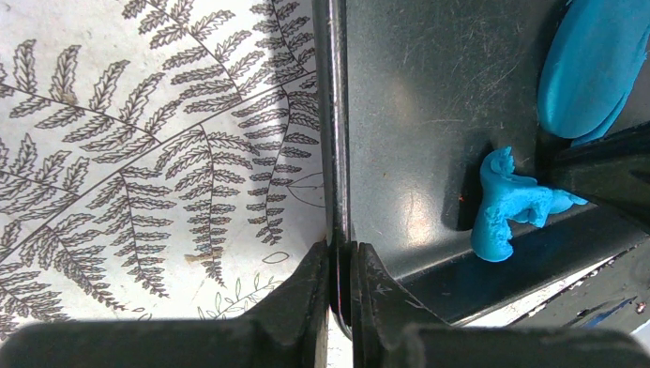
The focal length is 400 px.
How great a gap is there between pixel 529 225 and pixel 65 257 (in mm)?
195

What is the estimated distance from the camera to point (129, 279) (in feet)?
0.409

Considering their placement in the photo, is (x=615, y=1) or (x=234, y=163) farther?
(x=615, y=1)

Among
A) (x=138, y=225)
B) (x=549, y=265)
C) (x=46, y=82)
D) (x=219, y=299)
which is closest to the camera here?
(x=46, y=82)

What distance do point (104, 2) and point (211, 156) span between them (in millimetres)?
44

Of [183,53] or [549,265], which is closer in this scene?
[183,53]

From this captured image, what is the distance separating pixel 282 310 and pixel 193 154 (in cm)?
5.6

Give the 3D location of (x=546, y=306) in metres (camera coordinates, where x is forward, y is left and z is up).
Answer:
(0.247, -0.143, -0.079)

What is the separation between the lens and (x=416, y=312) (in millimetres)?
81

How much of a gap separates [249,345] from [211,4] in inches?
3.64

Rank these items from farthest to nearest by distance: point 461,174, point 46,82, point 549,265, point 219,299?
1. point 549,265
2. point 461,174
3. point 219,299
4. point 46,82

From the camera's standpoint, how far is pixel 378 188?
0.147 metres

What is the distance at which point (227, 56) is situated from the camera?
0.356 feet

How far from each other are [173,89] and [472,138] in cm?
10.9

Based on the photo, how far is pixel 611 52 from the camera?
6.25 inches

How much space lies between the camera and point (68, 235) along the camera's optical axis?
0.112m

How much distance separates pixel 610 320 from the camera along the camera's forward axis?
30.1 centimetres

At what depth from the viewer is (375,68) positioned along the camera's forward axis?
0.126 m

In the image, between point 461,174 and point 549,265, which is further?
point 549,265

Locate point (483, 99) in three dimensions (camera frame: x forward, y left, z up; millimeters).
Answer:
(149, -60, 32)

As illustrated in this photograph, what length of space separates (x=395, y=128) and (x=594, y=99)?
9.8 centimetres

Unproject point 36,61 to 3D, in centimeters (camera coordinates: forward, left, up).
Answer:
(9.3, 6.3, 2.7)

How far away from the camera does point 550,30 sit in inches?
5.85
